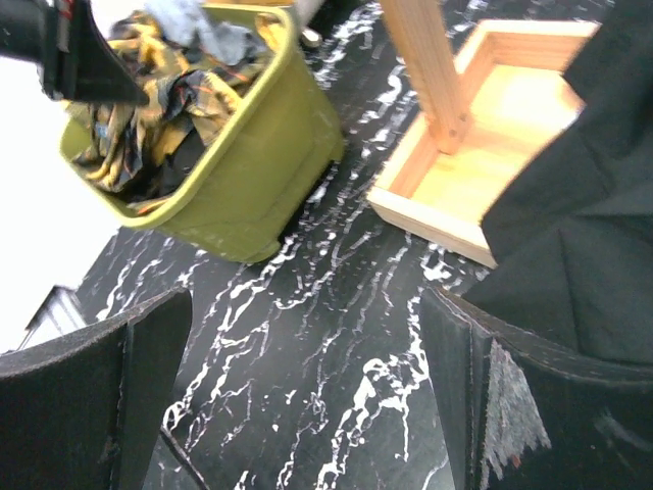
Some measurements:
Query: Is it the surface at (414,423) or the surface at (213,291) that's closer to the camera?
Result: the surface at (414,423)
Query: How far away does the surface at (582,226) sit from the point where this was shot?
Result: ~0.264 m
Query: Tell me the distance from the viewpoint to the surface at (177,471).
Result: ~0.454 m
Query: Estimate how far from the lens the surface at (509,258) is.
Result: ~0.298 m
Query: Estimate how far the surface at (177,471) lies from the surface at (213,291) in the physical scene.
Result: ~0.215 m
